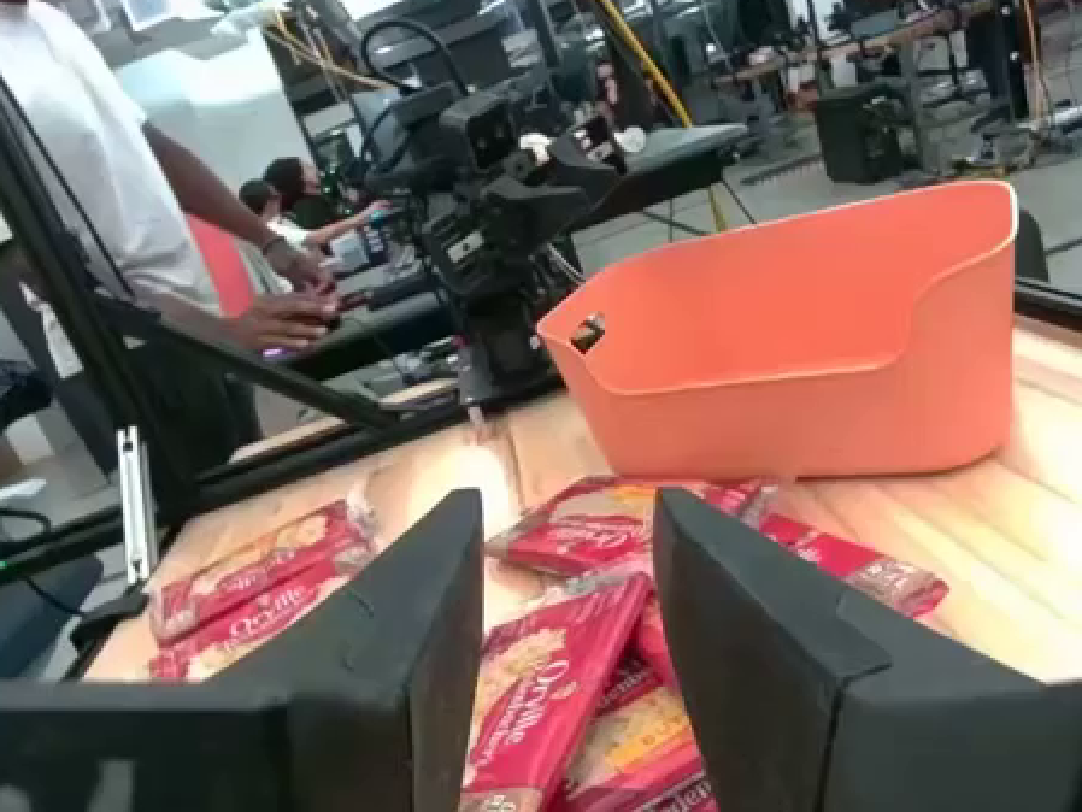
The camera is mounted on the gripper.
What does the orange plastic rectangular basket seen at <871, 398> measure across in metres? Roughly is fine. Answer: I'd say 0.26 m.
What's the camera's distance to the orange plastic rectangular basket seen at <871, 398> in metres? Roughly is fine. Answer: 0.42 m from the camera.
